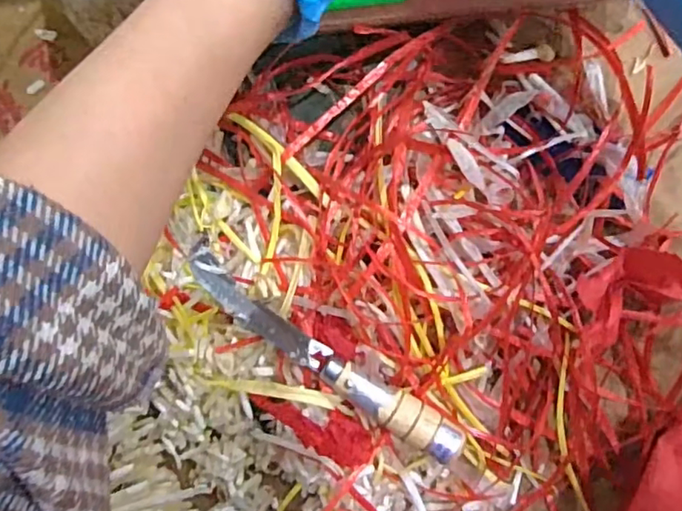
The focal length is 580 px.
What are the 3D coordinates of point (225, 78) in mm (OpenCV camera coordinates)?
(-45, -69, 227)

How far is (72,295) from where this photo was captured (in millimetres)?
199

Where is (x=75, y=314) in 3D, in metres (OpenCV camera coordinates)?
(-0.092, 0.020, 0.200)

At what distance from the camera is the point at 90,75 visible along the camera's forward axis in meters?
0.210

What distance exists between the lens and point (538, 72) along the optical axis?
364 mm

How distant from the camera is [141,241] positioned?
0.231m

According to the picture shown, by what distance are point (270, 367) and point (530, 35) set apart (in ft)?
0.864

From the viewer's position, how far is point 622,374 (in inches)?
14.40

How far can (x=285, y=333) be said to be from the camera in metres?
0.361

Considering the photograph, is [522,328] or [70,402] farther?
[522,328]

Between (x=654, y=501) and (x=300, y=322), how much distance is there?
24.0 centimetres

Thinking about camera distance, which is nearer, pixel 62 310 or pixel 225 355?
pixel 62 310

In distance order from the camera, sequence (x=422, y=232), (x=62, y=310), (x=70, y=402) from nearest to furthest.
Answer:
(x=62, y=310), (x=70, y=402), (x=422, y=232)

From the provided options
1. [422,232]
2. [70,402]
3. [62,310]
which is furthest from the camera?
[422,232]

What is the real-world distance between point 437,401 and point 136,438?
201 millimetres

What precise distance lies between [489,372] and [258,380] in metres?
0.148

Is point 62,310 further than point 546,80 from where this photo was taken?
No

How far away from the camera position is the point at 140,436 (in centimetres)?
38.9

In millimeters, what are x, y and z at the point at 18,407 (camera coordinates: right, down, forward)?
(-107, 50, 193)

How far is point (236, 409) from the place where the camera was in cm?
38.2

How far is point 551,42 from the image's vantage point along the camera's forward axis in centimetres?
36.0

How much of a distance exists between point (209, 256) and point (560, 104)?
23.7cm

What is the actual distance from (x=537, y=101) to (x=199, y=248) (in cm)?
22.8
